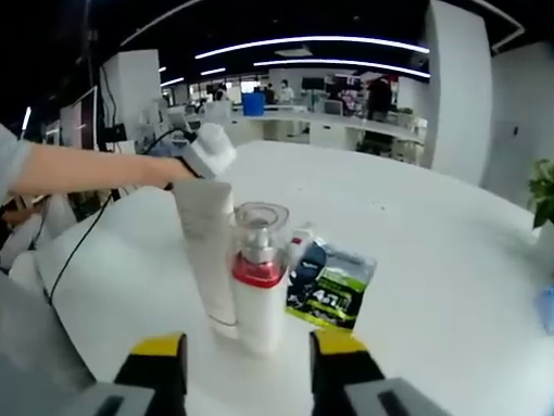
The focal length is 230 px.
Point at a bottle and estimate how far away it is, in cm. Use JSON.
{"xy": [260, 239], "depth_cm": 15.1}
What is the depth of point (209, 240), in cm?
17.5
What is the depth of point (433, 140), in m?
1.745
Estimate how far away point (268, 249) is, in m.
0.156
